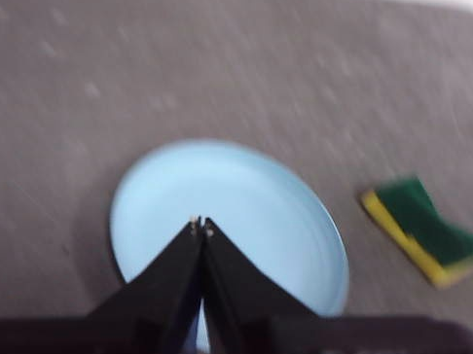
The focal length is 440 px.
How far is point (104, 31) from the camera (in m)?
0.559
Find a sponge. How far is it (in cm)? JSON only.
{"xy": [423, 230], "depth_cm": 43.3}
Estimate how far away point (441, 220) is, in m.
0.438
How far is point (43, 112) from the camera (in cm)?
43.2
